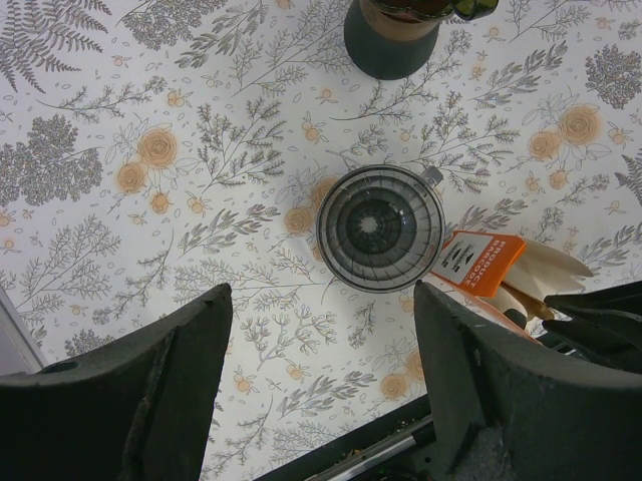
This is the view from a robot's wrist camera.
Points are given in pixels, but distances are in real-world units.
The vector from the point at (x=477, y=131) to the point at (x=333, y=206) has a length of 18cm.
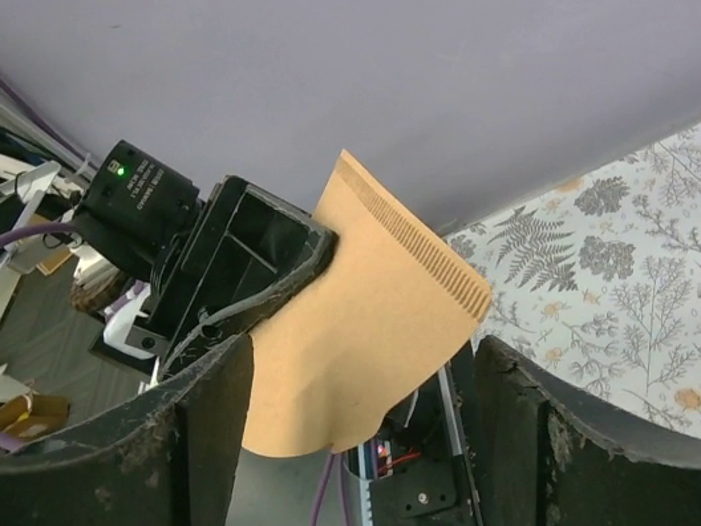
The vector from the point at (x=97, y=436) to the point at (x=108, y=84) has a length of 62cm.
